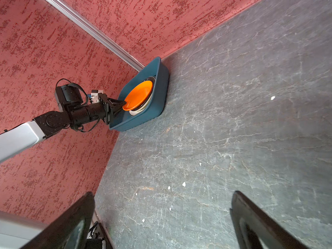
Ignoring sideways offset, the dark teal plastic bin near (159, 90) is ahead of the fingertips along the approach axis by 0.41 m.
